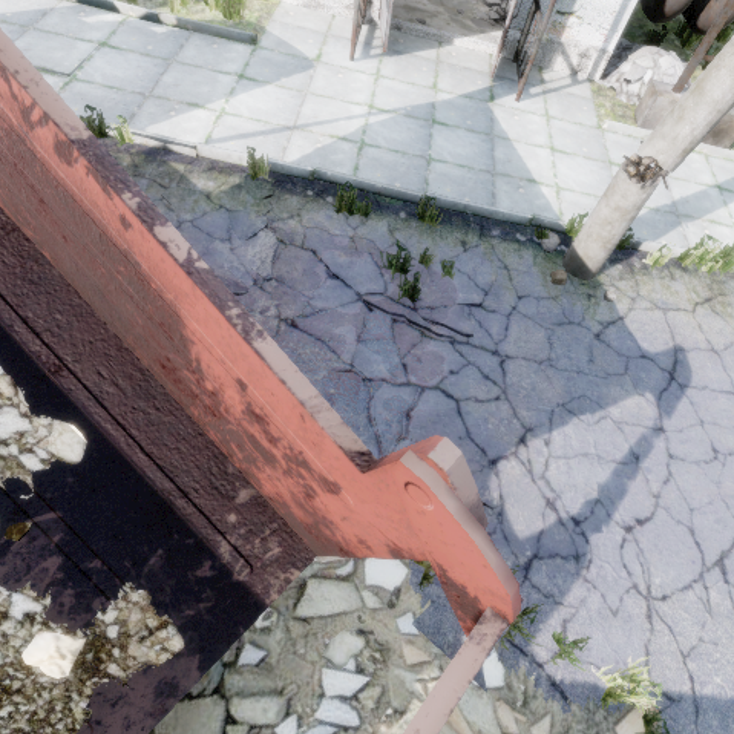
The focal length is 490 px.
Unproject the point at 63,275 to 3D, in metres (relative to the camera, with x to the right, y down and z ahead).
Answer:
(-1.53, -0.46, 2.67)

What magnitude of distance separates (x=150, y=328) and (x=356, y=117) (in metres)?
6.71

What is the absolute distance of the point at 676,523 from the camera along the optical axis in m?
4.51

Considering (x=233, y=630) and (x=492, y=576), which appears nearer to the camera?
(x=492, y=576)

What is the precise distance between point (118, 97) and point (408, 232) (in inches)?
174

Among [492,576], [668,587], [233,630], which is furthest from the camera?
[668,587]

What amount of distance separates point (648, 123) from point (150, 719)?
10.7m

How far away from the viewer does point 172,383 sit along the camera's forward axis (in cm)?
249

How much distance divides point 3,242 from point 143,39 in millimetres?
7177

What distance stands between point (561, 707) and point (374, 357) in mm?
3481

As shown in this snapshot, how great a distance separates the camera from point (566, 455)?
4806 mm

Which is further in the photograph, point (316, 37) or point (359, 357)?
point (316, 37)

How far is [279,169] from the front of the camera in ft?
21.9

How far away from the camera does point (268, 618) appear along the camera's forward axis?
3.48 meters

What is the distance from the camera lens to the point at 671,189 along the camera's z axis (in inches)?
309

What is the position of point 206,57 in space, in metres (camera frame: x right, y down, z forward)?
(-2.43, -4.73, 8.08)

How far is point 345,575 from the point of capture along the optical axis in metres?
3.87

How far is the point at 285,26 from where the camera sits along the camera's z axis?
29.5ft

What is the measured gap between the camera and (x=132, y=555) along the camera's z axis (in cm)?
237

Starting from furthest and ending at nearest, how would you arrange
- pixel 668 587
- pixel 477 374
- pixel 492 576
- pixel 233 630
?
pixel 477 374, pixel 668 587, pixel 233 630, pixel 492 576

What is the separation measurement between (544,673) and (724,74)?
5.41 metres

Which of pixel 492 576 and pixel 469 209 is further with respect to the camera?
pixel 469 209

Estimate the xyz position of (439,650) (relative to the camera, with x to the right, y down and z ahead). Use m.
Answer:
(0.56, 2.19, 3.61)
